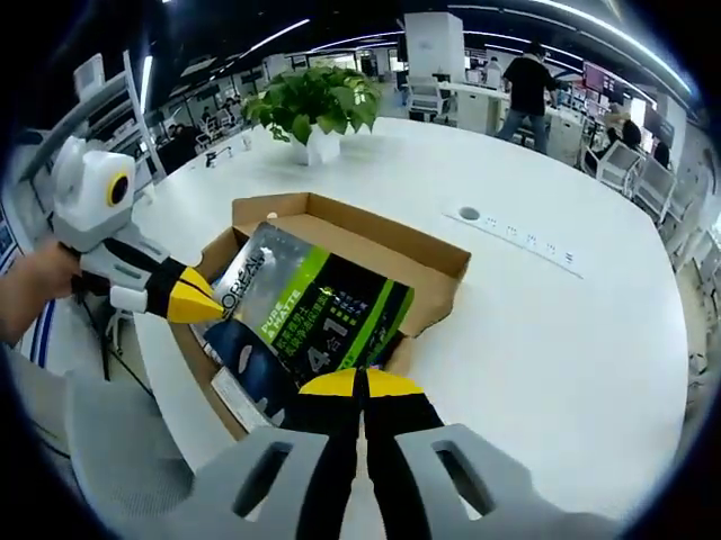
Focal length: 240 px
What is the depth value of the potted plant located at [316, 107]?
[A] 98.0 cm [B] 47.7 cm [C] 23.2 cm

[B] 47.7 cm

Could you estimate how far the open brown shoe box located at [372, 225] is from the camera?
[A] 10.2 cm [B] 64.6 cm [C] 35.0 cm [D] 18.9 cm

[C] 35.0 cm

How far from the potted plant located at [316, 107] is the open brown shoe box located at [372, 225]?
[A] 37.1 cm [B] 19.1 cm

[A] 37.1 cm

Now determine: the spot at [232, 258] or the spot at [374, 66], which is farther from the camera?
[A] the spot at [374, 66] [B] the spot at [232, 258]

[A] the spot at [374, 66]

Does the spot at [414, 263] fall at a range of less than 70 cm from the camera?
[A] Yes [B] No

[A] Yes

camera distance: the spot at [410, 198] less than the spot at [343, 243]?
[A] No [B] Yes

[A] No

